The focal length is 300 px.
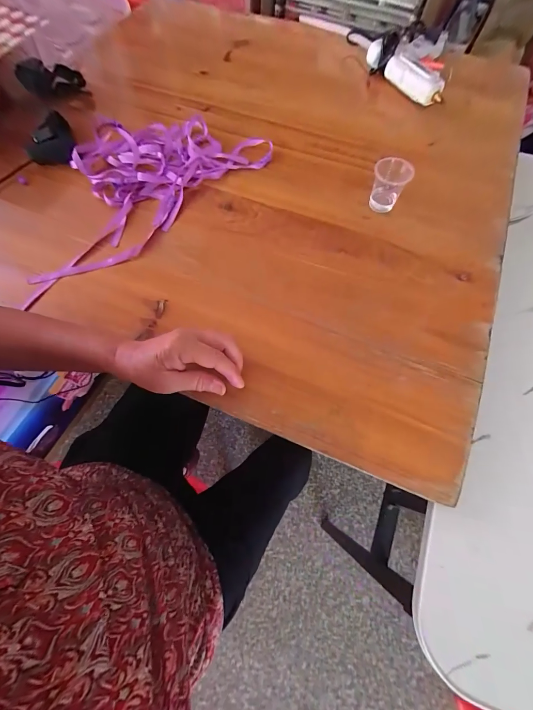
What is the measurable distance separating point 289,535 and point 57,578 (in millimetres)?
846

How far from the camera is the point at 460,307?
1.236ft

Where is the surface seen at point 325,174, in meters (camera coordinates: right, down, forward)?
(0.093, -0.287, 0.478)

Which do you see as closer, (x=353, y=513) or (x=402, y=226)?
(x=402, y=226)

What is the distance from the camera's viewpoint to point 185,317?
385 mm

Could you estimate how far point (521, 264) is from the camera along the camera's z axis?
46.0 cm

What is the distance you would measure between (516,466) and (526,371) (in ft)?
0.404

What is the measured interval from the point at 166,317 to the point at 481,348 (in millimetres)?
386

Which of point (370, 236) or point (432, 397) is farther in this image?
point (370, 236)

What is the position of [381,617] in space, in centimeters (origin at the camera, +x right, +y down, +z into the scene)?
(33.3, 76.0, 87.0)

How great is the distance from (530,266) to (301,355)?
40.0 cm

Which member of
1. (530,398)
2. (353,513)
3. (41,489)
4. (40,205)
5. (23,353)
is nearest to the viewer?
(41,489)

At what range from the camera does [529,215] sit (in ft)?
1.649

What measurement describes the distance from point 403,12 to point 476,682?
1.676 m

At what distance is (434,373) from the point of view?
0.352m

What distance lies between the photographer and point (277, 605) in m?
0.874

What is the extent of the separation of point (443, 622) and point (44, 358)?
1.699ft

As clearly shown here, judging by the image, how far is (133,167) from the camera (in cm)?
48.1

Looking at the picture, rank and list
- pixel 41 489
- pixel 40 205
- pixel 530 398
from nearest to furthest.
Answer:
pixel 41 489
pixel 530 398
pixel 40 205

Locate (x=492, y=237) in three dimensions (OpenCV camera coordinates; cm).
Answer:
(31.5, -16.4, 41.9)

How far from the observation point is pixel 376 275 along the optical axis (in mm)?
401

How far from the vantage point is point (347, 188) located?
458 mm

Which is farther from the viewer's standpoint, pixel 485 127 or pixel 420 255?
pixel 485 127
